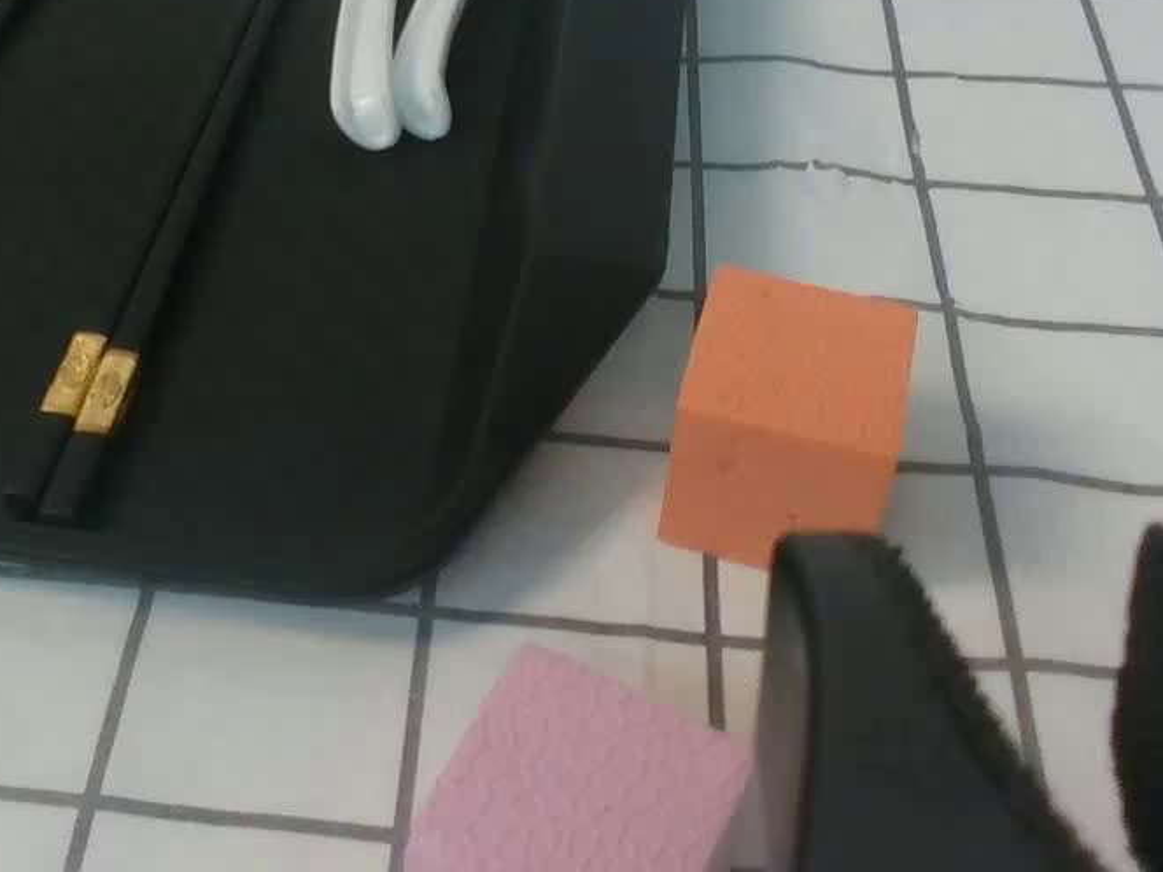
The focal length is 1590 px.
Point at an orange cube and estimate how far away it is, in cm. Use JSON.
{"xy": [792, 414], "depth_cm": 25.3}
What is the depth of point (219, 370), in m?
0.314
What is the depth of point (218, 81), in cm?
38.0
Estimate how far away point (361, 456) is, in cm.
29.5
